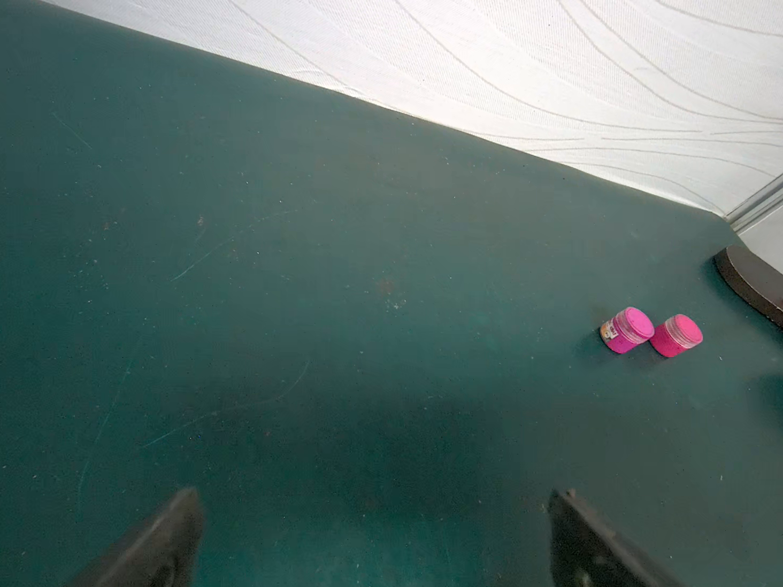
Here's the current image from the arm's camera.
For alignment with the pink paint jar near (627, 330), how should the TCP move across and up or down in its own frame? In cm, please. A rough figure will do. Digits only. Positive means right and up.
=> 24, -9
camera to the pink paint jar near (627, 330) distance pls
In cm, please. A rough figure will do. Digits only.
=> 35
